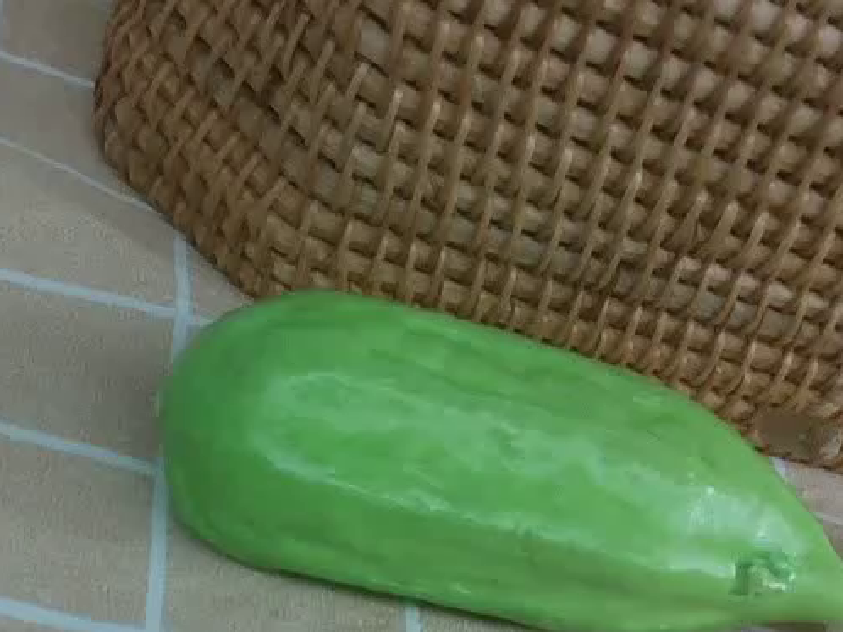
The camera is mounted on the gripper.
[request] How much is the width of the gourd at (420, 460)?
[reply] 4.7 centimetres
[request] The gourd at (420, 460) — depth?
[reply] 24.1 centimetres
